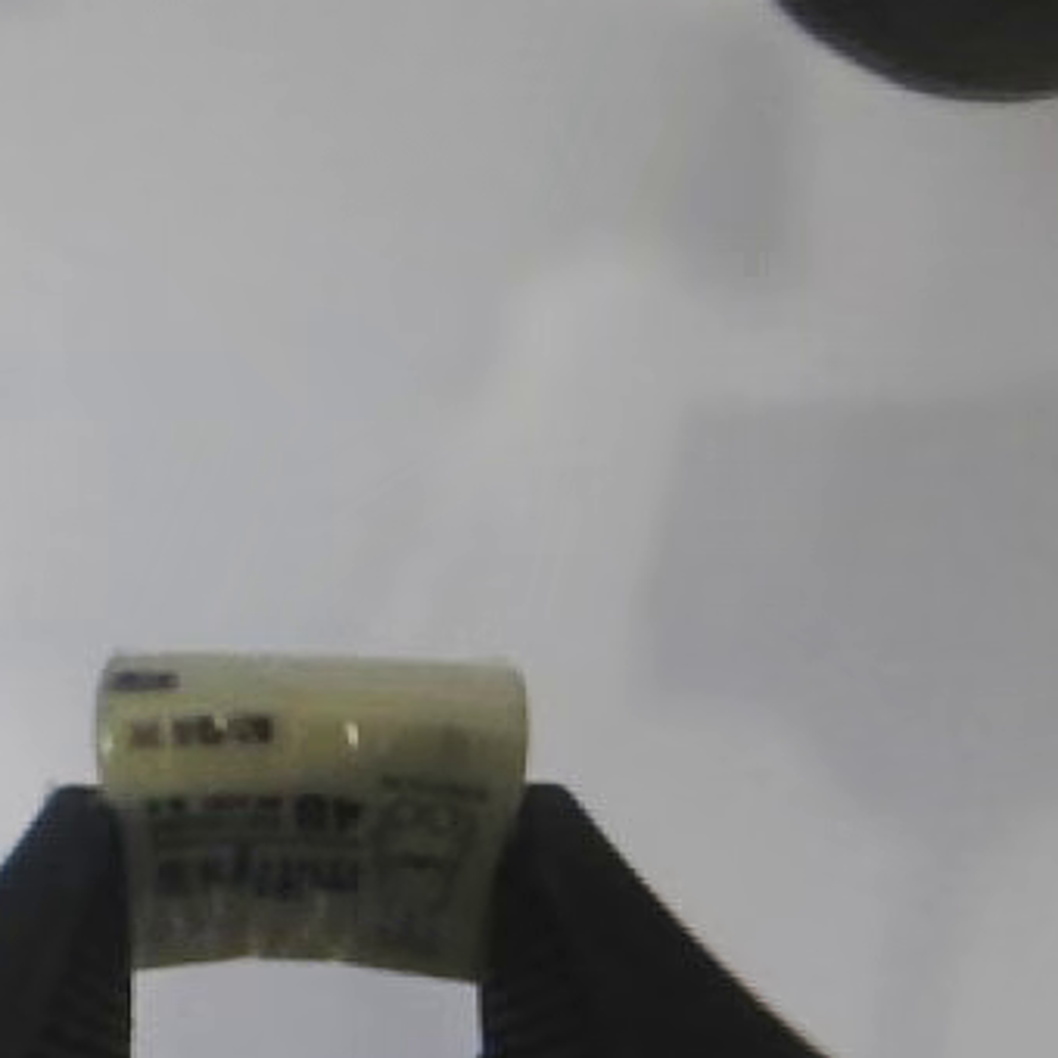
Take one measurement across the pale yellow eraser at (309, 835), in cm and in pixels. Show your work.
Real size ≈ 2.3 cm
Edge pixels: (305, 961), (315, 659)
Size in the image = √((315 − 305)² + (961 − 659)²) = 302 px
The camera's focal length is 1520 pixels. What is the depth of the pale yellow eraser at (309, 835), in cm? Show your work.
Distance from the camera = focal length × real size / size in the image = 1520 × 2.3 / 302 = 11.6 cm
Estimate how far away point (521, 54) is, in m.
0.201
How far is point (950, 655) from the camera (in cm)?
20.8
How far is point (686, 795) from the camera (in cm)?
20.9
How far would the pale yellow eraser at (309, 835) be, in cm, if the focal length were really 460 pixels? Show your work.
Distance from the camera = focal length × real size / size in the image = 460 × 2.3 / 302 = 3.5 cm
